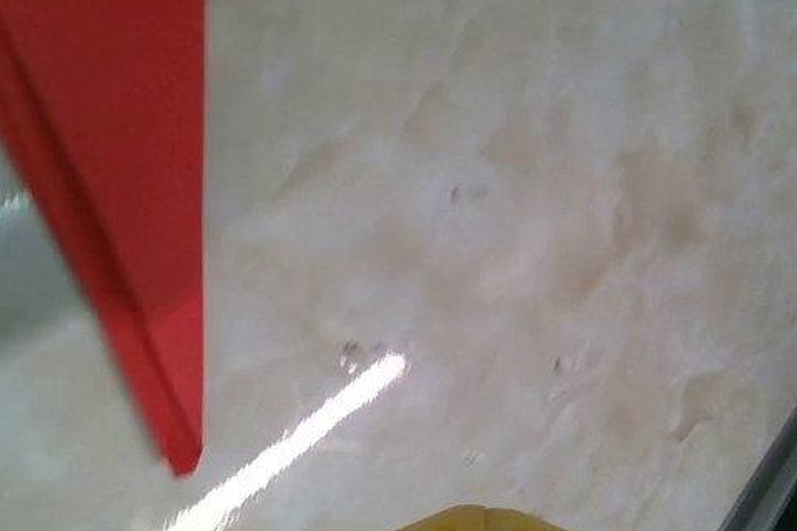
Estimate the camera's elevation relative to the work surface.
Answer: It's 14.1 cm up.
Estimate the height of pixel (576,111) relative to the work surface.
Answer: Its height is 0.0 cm.
